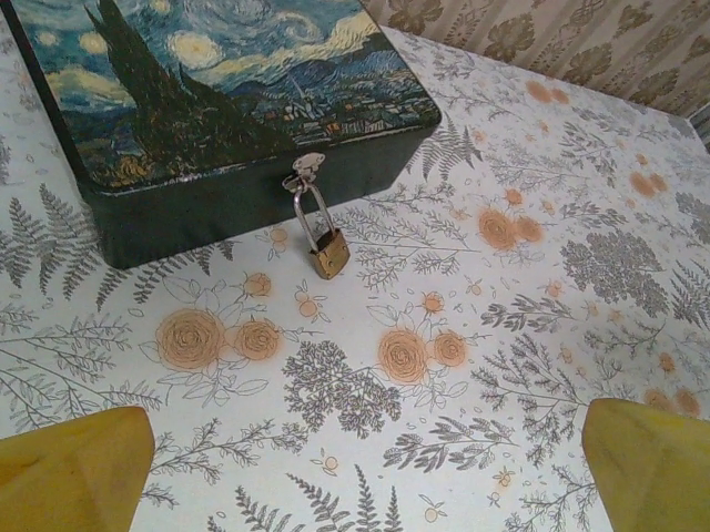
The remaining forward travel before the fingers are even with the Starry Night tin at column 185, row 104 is 188 mm.
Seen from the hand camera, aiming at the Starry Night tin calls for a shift up.
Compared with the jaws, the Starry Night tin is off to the left.
